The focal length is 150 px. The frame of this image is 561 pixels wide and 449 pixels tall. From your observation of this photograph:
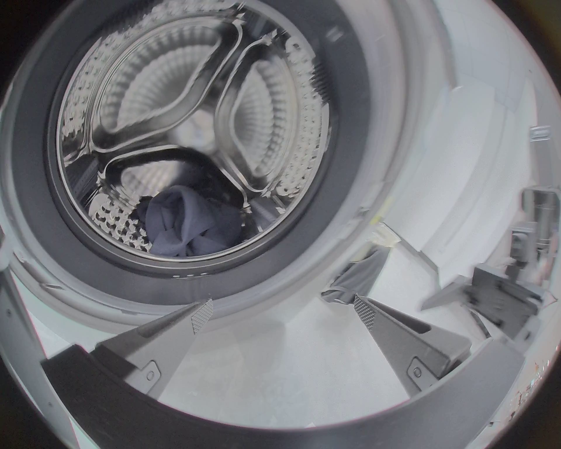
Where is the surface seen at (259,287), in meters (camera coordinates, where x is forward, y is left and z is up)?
(0.187, 0.027, -0.082)

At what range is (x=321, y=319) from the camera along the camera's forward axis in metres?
0.537

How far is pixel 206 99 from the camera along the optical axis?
0.724 ft

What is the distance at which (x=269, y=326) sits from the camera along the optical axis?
1.226 ft

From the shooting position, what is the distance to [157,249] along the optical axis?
0.176 meters

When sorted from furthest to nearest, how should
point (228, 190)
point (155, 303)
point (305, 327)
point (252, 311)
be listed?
point (305, 327) > point (228, 190) > point (252, 311) > point (155, 303)

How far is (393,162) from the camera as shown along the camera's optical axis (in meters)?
0.151

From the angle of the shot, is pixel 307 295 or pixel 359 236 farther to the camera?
pixel 307 295

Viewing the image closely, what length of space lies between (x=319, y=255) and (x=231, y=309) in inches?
5.85

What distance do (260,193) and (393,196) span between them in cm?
33.6

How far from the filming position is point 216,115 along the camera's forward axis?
25.0 centimetres

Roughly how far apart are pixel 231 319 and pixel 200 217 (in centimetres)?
17.3

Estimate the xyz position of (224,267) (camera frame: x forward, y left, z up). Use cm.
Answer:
(20.8, 8.0, -6.4)

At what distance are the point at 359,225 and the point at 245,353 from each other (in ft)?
1.499

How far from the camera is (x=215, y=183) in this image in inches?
14.26

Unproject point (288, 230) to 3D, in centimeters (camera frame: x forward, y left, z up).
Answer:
(21.9, -1.2, -0.9)

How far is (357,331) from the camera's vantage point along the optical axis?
53.1 centimetres

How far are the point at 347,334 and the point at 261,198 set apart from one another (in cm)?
62.6

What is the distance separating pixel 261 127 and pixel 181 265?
340 millimetres

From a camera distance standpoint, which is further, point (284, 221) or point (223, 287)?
point (284, 221)

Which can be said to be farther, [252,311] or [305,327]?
[305,327]

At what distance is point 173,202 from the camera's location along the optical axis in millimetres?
219

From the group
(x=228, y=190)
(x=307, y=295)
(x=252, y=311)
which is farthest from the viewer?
(x=228, y=190)
